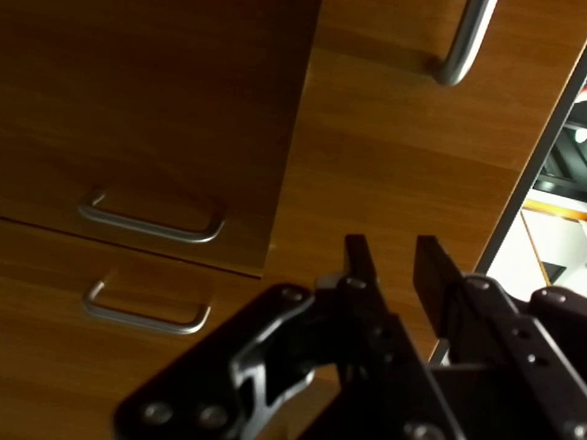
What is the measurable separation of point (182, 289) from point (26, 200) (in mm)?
141

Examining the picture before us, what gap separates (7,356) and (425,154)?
0.454m

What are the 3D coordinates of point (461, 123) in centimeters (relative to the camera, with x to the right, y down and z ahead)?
(7.9, -4.5, 20.7)

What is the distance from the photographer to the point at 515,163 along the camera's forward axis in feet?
0.699

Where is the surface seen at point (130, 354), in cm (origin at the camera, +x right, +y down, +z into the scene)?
(-15.7, 13.0, 44.3)

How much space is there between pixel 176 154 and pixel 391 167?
178 mm

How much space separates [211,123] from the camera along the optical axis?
1.052 ft

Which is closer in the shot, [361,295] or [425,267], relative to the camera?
[361,295]

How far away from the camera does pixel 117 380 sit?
464mm

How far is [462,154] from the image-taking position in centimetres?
21.4

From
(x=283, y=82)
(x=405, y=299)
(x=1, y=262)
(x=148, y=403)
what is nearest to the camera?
(x=148, y=403)

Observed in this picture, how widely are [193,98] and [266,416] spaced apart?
25.1cm

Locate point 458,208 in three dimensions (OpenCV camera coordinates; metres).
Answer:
(0.085, -0.006, 0.228)

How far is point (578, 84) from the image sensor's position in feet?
0.842

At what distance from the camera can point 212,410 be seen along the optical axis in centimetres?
8.5

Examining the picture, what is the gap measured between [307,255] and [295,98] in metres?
0.117

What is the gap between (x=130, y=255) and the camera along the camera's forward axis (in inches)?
15.20

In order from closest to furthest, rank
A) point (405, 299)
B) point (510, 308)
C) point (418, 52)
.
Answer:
point (510, 308)
point (418, 52)
point (405, 299)

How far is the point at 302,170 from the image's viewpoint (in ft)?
0.746

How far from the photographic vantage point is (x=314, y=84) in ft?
0.676

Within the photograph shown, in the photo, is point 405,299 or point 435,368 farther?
point 405,299

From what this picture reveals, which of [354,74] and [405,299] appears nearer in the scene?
[354,74]

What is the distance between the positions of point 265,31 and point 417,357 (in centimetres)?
24.9
